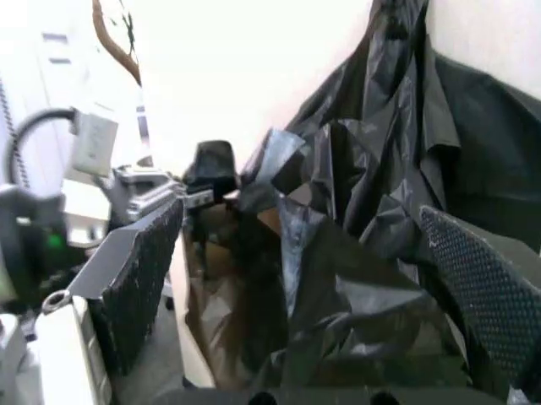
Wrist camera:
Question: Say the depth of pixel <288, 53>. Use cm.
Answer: 41.1 cm

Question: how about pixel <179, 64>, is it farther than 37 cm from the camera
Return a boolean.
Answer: true

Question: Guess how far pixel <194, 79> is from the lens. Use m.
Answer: 0.539 m

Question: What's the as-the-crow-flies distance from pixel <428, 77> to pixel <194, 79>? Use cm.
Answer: 41.6 cm

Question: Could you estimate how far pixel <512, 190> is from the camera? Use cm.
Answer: 25.8 cm

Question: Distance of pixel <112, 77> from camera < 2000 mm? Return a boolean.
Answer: true

